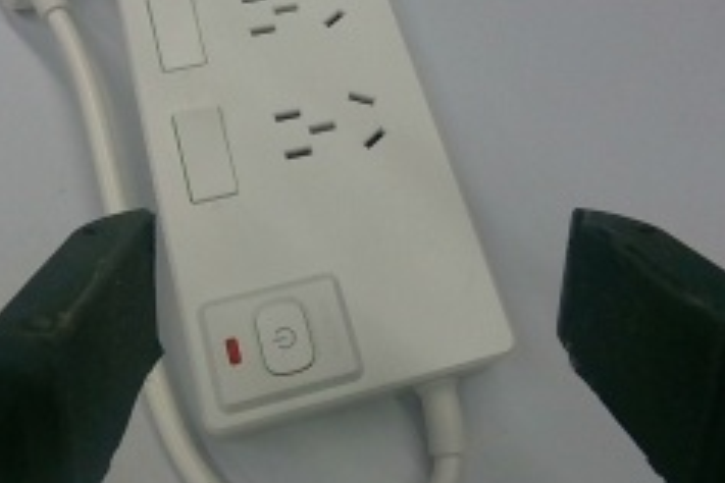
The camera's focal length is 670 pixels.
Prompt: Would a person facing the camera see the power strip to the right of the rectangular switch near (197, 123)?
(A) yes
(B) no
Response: (B) no

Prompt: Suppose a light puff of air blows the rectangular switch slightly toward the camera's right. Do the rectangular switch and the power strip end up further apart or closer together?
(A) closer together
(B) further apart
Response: (A) closer together

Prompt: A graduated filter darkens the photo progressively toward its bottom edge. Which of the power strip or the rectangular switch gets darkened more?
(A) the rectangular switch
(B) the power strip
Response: (B) the power strip

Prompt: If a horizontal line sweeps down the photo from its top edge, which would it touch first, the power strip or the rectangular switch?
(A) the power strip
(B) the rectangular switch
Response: (B) the rectangular switch

